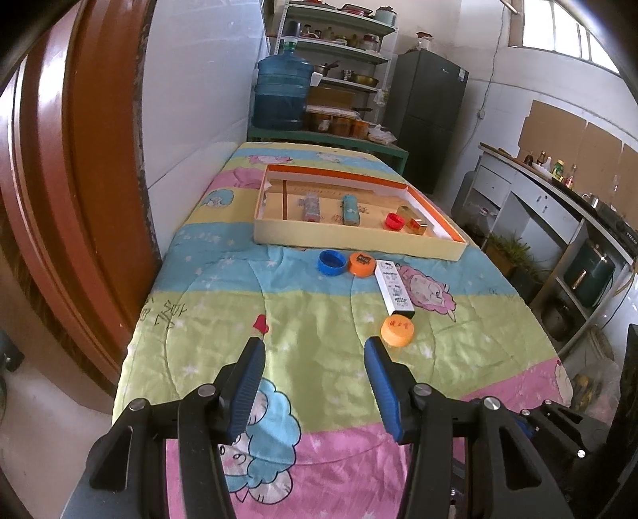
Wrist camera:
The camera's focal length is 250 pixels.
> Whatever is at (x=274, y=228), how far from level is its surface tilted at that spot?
90 deg
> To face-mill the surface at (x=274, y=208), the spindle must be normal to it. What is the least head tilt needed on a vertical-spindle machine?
5 deg
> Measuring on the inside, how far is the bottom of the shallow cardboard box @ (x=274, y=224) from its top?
3 centimeters
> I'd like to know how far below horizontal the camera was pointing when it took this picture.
36 deg
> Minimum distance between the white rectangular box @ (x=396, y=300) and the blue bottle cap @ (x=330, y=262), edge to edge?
3 centimeters
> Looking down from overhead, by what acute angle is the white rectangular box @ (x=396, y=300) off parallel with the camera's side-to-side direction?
85 deg
